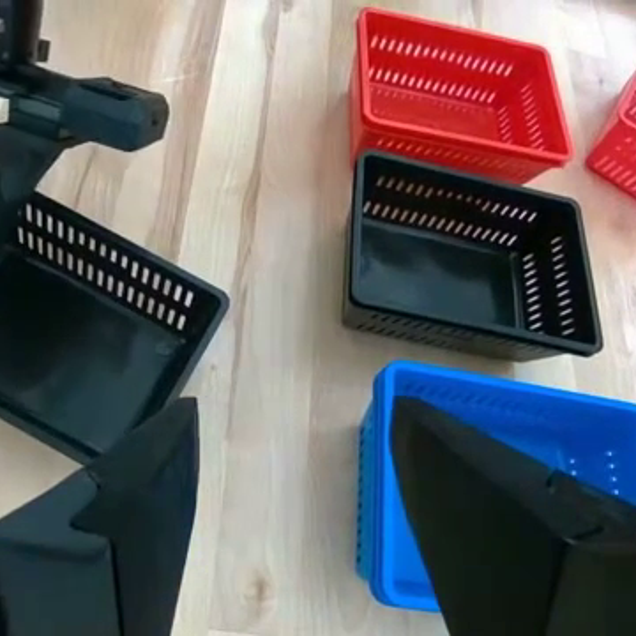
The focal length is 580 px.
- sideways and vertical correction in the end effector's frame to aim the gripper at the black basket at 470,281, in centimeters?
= right: 14.8 and down: 6.0
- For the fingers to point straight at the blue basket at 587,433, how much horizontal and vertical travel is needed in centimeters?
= right: 18.7 and down: 12.1
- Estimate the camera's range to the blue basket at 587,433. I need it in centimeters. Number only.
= 33.1
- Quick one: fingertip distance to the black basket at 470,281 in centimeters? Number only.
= 33.4
